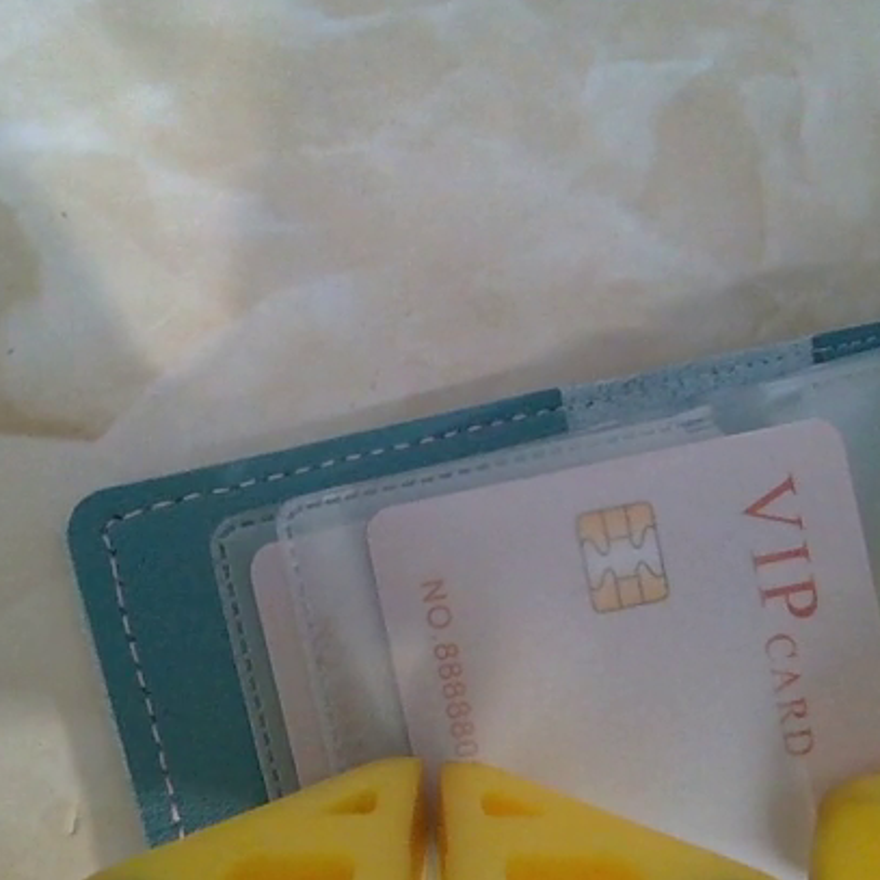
How far forward is the white VIP card at pixel (656, 615), measured from the fingertips along where the gripper points?
A. 22mm
B. 12mm
B

Where does the white VIP card at pixel (656, 615) sit laterally compared with the fingertips?
A. right 26mm
B. left 26mm
A

how far the teal card holder at pixel (167, 615) from gripper fingers
A. 35mm
B. 14mm
C. 22mm
D. 57mm
A

In this camera frame, is the white VIP card at pixel (656, 615) above or below where the gripper is pointing, i.e. should it move up or down?
A. down
B. up
B

